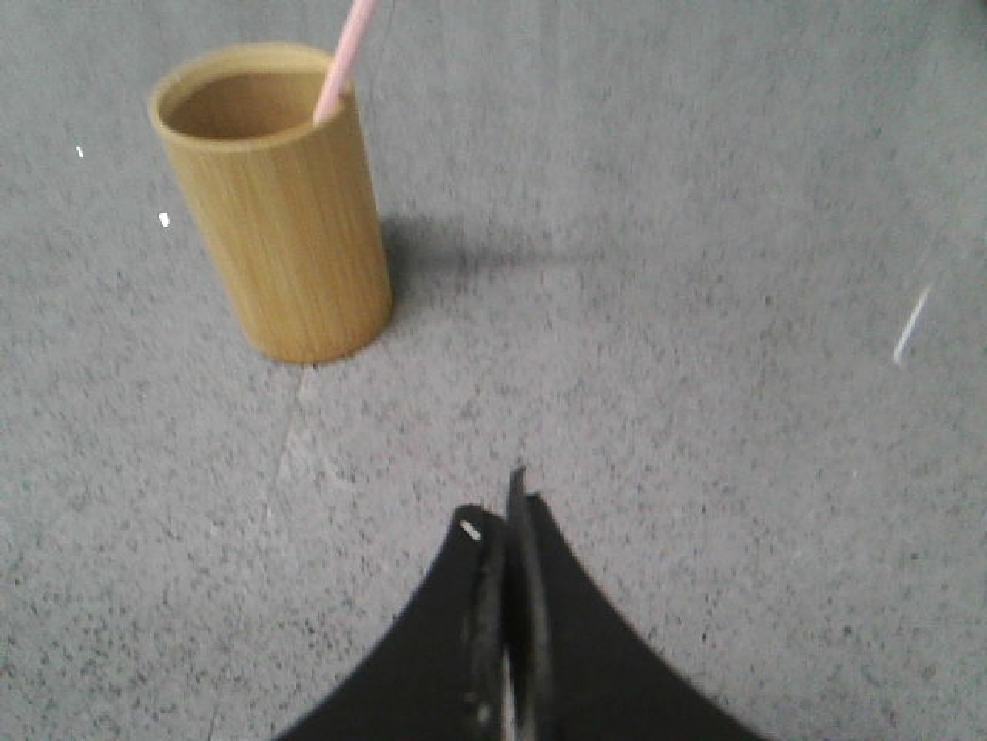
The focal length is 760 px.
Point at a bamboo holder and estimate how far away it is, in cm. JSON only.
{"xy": [281, 203], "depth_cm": 30.5}
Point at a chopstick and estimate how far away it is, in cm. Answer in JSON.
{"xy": [346, 59], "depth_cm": 28.8}
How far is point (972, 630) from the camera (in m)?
0.281
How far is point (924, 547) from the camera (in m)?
0.303
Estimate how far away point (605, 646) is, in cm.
7.5
